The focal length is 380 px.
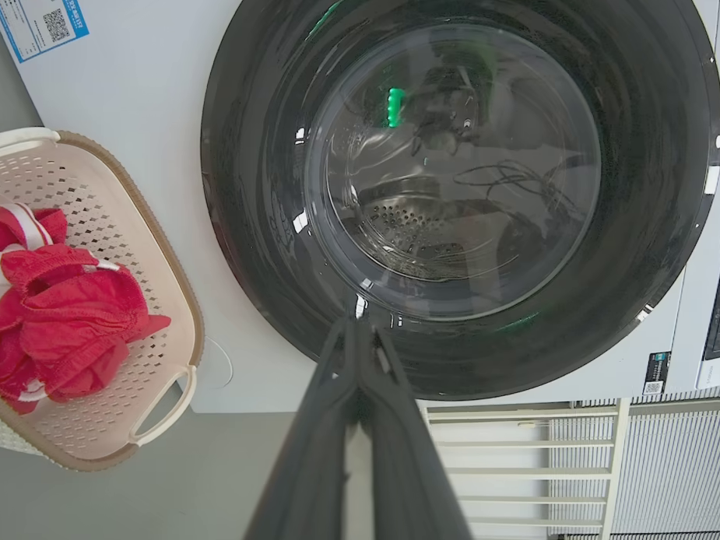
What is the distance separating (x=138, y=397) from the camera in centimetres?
42.0

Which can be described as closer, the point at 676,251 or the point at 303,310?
the point at 676,251

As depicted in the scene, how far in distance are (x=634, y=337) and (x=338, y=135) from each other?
1.231 ft

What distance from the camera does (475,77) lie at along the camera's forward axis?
340mm

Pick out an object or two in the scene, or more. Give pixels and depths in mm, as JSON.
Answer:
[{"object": "basket", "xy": [74, 182], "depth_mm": 394}, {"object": "door", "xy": [454, 182], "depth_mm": 387}, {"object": "clothes", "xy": [51, 314], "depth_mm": 302}]

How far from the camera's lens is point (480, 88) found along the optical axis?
0.34 m

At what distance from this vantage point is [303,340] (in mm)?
441

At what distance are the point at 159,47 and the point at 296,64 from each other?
0.14 meters

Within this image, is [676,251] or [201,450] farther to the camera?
[201,450]

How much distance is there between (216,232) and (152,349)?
0.18 m

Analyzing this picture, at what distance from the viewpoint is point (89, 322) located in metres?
0.32

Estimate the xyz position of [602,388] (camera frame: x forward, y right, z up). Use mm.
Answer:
(427, 276, -135)

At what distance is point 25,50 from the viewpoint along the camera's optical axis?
390 mm

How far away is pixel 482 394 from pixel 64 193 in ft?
1.64

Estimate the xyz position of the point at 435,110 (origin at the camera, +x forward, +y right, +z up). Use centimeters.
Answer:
(36.2, 7.3, 15.4)

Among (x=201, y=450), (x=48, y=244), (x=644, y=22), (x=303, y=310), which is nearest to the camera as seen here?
(x=644, y=22)

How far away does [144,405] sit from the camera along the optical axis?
0.41m

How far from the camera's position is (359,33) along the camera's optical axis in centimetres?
32.4
